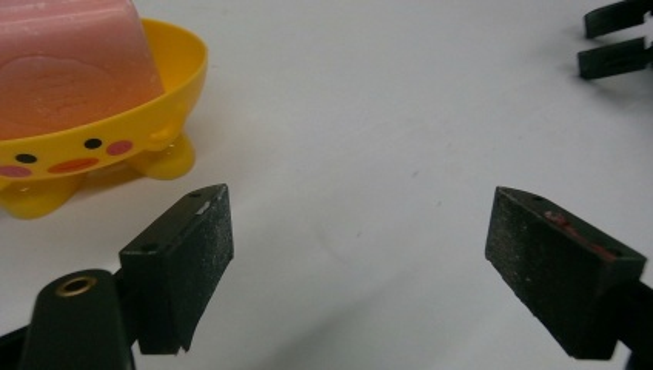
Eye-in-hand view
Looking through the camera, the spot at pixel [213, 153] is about 7.4 inches away.
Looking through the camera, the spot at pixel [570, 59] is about 11.3 inches away.
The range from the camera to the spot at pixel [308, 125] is 8.2 inches.
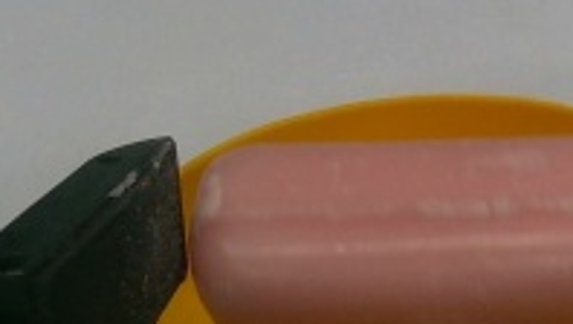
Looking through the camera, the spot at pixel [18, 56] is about 8.6 inches away.
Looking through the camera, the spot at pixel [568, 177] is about 3.6 inches away.
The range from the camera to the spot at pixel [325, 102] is 7.7 inches.
